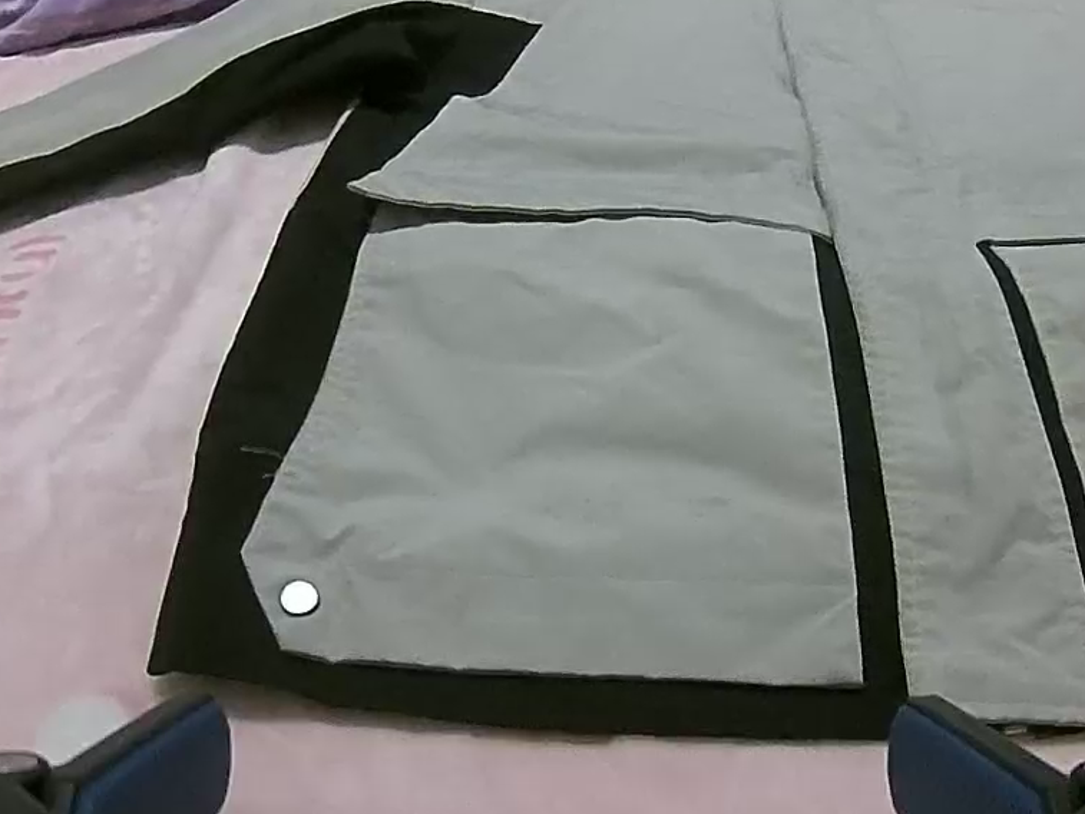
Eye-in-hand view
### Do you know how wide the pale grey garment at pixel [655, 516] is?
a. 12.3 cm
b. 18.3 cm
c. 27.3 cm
b

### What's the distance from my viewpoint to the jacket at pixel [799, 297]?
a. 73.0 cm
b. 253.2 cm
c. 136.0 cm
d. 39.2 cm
d

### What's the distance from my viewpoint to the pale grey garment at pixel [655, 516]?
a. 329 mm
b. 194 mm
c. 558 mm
a

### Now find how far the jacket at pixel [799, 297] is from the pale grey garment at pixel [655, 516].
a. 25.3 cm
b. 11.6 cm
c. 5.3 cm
b

